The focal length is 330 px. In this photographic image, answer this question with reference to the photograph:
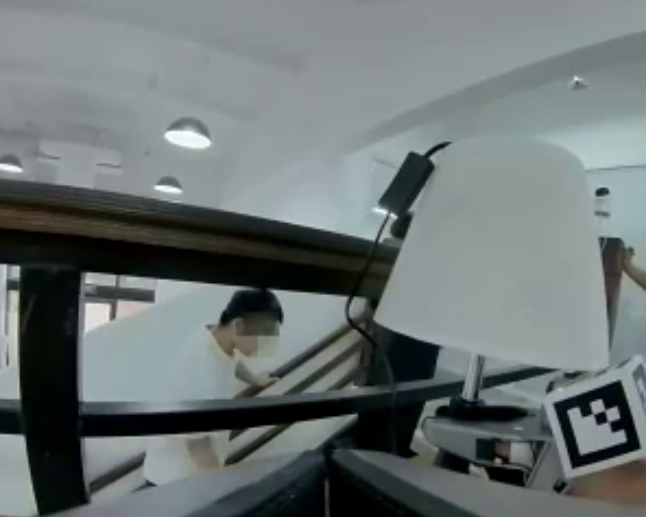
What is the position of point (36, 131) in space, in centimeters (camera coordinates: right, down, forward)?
(-493.2, -232.2, 453.4)

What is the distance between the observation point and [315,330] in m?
2.20

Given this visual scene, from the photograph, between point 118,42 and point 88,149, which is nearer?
point 118,42

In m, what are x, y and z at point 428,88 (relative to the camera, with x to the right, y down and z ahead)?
(0.690, -1.134, 2.026)

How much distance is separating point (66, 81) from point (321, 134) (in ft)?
13.19

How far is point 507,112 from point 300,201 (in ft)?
8.27

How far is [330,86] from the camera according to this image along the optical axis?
3204mm

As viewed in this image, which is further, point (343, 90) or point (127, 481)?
point (343, 90)

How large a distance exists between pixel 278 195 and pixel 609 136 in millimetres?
3963

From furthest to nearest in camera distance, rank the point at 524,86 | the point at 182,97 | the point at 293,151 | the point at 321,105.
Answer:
the point at 182,97, the point at 293,151, the point at 321,105, the point at 524,86

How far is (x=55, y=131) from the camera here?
4.67 meters

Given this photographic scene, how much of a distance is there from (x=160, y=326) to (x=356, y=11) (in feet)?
10.84

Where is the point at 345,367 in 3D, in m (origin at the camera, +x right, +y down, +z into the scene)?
(0.170, 0.802, 2.325)

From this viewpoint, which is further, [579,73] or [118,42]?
[118,42]

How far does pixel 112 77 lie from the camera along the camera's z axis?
403.1 cm

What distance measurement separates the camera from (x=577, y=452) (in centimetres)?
18.6

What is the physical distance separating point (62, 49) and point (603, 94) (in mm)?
6099

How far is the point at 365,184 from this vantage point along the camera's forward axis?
11.767ft

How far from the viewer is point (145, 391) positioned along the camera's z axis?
1518mm

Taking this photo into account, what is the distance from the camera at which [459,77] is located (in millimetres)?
1808

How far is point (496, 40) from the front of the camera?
1.58 m

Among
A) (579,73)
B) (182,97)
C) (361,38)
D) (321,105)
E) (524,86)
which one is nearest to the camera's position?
(579,73)

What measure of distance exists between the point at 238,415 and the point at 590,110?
150.56 inches
